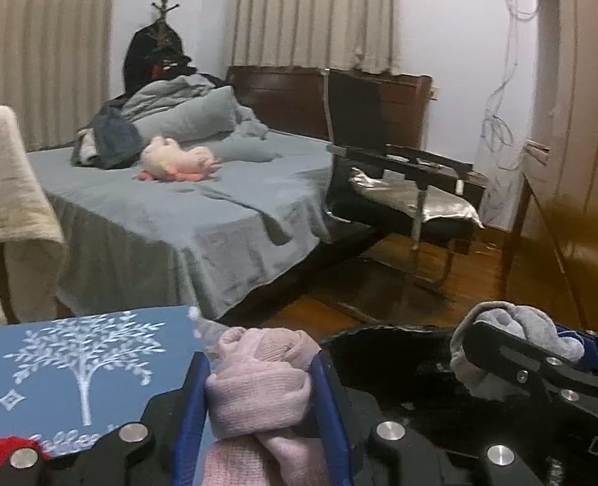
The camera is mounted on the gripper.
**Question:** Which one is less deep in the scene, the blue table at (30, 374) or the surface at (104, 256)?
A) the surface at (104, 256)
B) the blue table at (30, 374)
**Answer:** B

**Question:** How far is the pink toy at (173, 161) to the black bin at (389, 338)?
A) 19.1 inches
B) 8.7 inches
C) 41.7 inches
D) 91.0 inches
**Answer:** C

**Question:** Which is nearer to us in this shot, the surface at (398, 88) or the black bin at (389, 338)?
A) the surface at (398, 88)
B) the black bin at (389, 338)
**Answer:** B

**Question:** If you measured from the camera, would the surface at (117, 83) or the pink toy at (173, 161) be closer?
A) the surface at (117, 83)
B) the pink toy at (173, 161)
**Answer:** B

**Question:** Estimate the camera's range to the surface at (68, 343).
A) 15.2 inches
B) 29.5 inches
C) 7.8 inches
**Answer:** A

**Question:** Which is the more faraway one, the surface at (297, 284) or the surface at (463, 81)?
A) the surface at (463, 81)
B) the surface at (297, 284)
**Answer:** A

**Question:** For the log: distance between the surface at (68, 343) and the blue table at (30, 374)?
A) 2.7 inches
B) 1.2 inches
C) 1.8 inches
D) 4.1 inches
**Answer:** A

